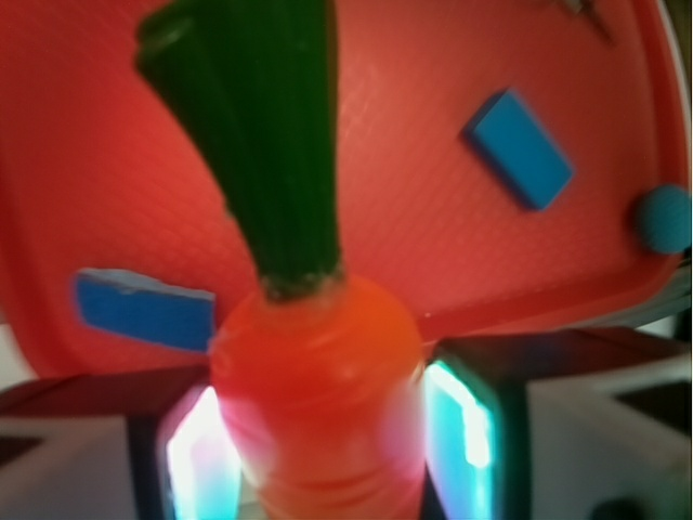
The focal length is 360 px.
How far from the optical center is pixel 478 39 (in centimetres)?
17.4

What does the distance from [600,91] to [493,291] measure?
131 millimetres

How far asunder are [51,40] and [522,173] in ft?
0.770

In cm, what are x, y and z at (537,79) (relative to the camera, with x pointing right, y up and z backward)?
(11.2, 10.0, -18.3)

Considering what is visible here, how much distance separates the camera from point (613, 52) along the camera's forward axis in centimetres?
18.6

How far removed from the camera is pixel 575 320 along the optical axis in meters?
0.201

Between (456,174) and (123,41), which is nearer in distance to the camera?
(123,41)

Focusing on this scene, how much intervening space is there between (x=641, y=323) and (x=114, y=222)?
318 millimetres

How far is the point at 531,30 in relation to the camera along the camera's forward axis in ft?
0.579

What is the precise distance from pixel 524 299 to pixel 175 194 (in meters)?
0.200

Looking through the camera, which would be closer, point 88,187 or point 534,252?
point 88,187

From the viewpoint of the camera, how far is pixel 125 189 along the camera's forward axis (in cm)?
16.6

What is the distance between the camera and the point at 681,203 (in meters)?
0.184

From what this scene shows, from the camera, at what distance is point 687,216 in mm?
185

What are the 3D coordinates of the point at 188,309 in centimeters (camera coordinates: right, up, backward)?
(-6.8, -2.1, -17.2)

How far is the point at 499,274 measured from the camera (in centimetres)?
20.4

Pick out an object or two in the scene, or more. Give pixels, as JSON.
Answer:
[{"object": "green stem", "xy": [255, 140]}, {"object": "carrot", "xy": [319, 368]}]
